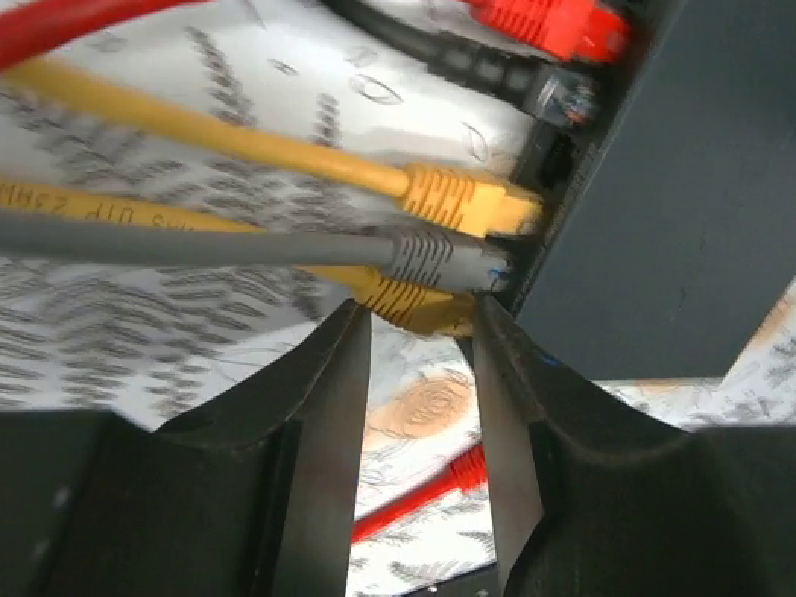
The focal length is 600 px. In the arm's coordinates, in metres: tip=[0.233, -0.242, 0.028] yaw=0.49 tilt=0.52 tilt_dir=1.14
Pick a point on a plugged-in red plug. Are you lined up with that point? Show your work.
Plugged-in red plug: pixel (550, 15)
Where the gripper would land: (420, 310)
Error right in the picture ≈ 0.026 m
Error up in the picture ≈ 0.070 m
Picture right, in the arm's axes = (cos(yaw), sin(yaw)) = (cos(0.49), sin(0.49)) = (0.882, 0.471)
Picture up, in the arm's axes = (-sin(yaw), cos(yaw)) = (-0.471, 0.882)
Move = error right · picture right + error up · picture up = 0.026 · (0.882, 0.471) + 0.070 · (-0.471, 0.882) = (-0.010, 0.074) m
Target = tip + move = (0.233, -0.242) + (-0.010, 0.074) = (0.223, -0.168) m
Length of the move = √((-0.010)² + 0.074²) = 0.075 m
Lined up (within 0.02 m)? 0.075 ≥ 0.02, so no
